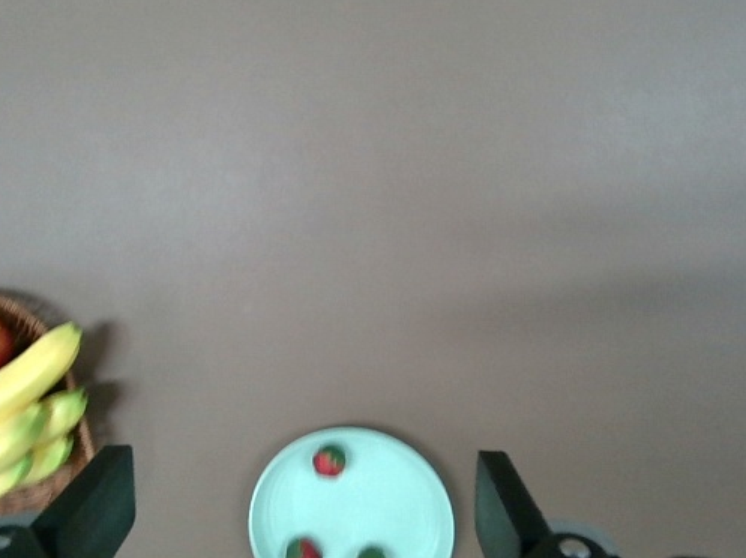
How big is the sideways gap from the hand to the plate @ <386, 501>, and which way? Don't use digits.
Right: five centimetres.
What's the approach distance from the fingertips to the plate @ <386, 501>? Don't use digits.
Thirty-nine centimetres.
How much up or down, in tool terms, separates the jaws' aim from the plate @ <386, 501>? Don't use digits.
Down: twenty-one centimetres.
